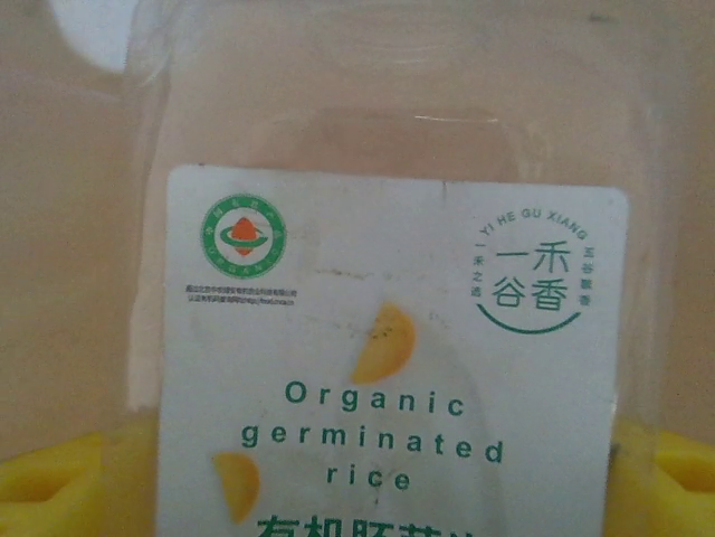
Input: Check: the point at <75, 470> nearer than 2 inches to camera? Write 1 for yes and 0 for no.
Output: 0
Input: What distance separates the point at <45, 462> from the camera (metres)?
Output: 0.069
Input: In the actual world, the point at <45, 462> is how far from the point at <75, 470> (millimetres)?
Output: 5
